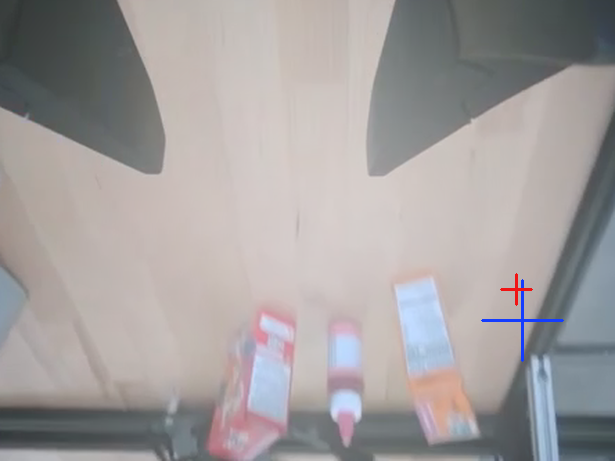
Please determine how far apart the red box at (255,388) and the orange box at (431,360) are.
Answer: 146 mm
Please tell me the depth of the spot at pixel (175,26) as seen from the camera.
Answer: 299 mm
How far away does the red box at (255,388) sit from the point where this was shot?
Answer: 376 mm
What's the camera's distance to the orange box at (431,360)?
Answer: 344 mm
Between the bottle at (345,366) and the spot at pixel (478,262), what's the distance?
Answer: 154 mm
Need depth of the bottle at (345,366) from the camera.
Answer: 415 mm
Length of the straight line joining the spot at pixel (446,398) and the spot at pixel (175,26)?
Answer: 322 mm
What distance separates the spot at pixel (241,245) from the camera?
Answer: 408 mm
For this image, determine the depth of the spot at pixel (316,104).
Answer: 327 mm
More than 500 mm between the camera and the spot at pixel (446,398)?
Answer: no
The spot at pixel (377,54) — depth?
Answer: 305 mm
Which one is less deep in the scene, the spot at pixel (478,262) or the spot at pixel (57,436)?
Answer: the spot at pixel (478,262)
